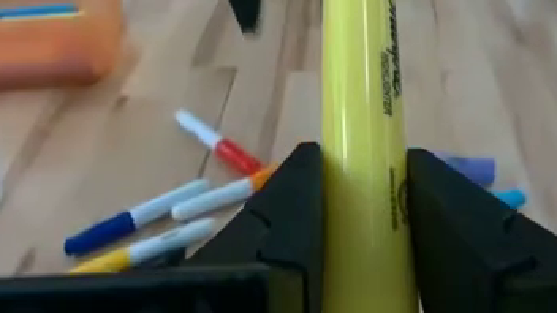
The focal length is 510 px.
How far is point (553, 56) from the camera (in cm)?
47.0
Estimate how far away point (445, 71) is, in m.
0.445
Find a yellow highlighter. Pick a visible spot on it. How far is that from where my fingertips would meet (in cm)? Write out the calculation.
Where the fingertips would meet: at (371, 170), depth ≈ 11.0 cm
Yellow highlighter: at (371, 294), depth ≈ 8.5 cm
Ahead = object depth - fingertip depth = 8.5 - 11.0 = -2.5 cm
Right of the fingertips ≈ -0.2 cm
Down from the fingertips ≈ 1.7 cm
Total distance = √(ahead² + right² + down²) = √((-2.5)² + (-0.2)² + 1.7²) = 3.0 cm
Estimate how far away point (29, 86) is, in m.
0.411
